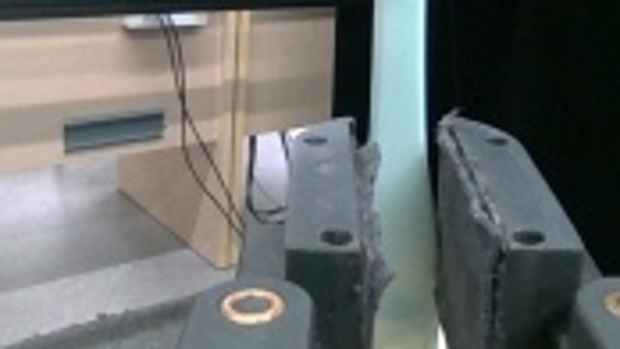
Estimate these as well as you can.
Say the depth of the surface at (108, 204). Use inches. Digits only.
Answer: 84
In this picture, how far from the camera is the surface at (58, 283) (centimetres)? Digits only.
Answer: 172
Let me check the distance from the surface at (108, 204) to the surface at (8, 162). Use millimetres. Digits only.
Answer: 678
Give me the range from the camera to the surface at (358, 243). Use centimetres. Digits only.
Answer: 8
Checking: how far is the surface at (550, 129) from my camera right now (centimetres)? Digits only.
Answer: 144
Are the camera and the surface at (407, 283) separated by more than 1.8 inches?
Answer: yes
